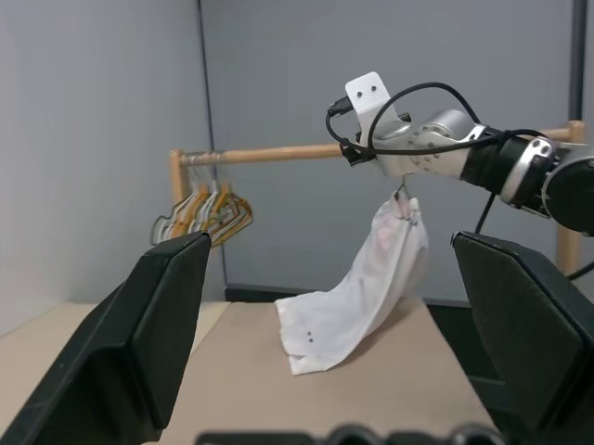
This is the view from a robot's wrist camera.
> Estimate the distance from the camera to the point at (x=372, y=278).
About 24.3 inches from the camera.
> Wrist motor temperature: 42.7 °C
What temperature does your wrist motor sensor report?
My wrist motor sensor reports 42.7 °C.
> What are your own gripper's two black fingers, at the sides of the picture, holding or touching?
Nothing that I can see
> Find the distance between the surface at (x=316, y=389) and the camera.
Depth: 18.0 inches.
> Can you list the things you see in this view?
I see a robot arm with black cables, a white cloth item, a wooden rack, some hangers, a table and grey walls, with black gripper fingers in front.
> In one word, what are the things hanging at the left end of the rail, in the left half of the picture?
Hangers
